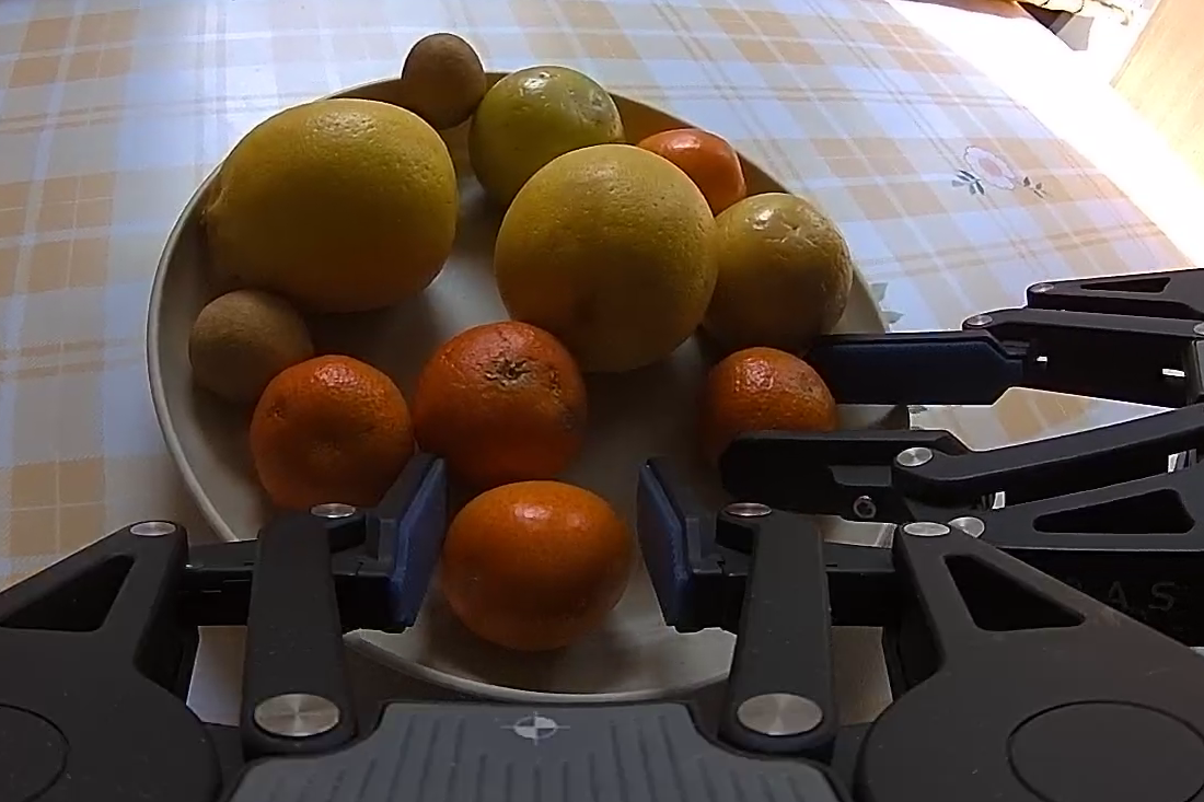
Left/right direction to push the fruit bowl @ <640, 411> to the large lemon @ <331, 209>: left.
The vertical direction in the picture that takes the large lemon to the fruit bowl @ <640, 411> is down.
